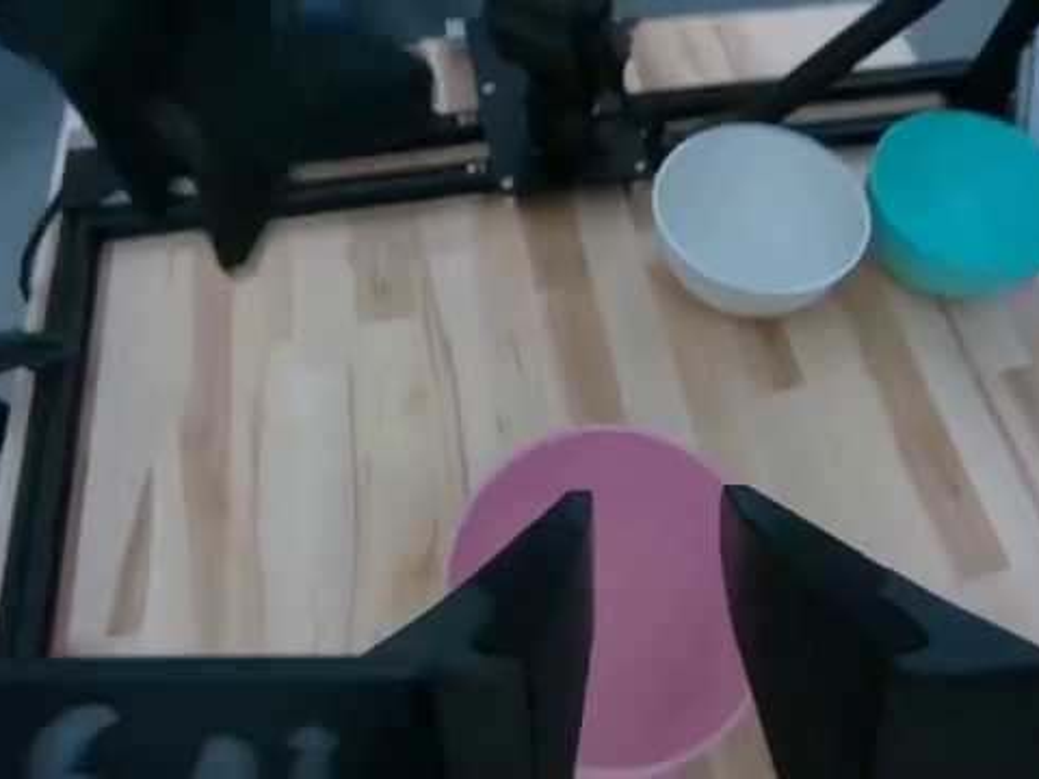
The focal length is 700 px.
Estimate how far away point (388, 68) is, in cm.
20.4
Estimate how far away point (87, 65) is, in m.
0.23
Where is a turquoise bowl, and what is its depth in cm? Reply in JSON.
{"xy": [975, 195], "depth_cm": 55.1}
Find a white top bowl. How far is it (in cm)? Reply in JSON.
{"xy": [763, 215], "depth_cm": 53.3}
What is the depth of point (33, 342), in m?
0.45
